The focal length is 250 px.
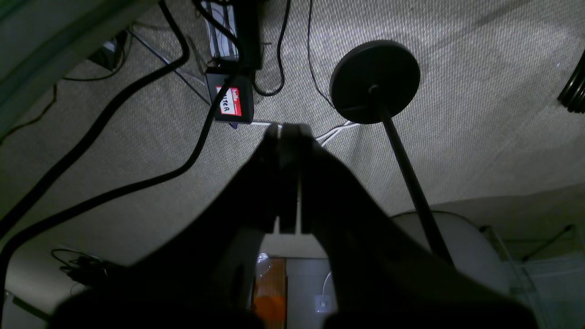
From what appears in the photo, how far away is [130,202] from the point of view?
1094 millimetres

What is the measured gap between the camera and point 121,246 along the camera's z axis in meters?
1.45

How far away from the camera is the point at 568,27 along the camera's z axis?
539 millimetres

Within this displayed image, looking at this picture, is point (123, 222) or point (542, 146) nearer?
point (542, 146)

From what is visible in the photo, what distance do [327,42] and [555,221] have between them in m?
1.46

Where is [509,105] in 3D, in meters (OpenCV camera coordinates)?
(0.605, -0.166, 0.693)

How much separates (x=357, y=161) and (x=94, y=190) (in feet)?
3.48

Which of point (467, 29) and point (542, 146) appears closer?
point (467, 29)

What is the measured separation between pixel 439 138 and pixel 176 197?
1021 millimetres

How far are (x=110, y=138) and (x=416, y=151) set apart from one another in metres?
1.00

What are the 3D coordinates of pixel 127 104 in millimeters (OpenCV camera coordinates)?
(-468, -172, 706)

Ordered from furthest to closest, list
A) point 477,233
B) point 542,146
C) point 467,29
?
point 477,233 → point 542,146 → point 467,29

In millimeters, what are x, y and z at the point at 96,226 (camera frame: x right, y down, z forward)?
(-995, 314, 1261)

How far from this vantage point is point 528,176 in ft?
3.06

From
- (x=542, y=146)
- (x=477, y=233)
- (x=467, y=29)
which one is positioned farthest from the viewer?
(x=477, y=233)

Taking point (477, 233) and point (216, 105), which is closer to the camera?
point (216, 105)

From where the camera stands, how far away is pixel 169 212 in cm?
115.5

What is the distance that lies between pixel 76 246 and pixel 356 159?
1655mm

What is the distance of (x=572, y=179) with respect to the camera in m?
0.95

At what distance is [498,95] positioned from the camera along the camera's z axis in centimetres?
67.0

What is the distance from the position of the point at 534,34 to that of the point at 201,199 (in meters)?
1.16

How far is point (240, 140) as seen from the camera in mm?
813

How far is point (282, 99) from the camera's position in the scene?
68.5cm
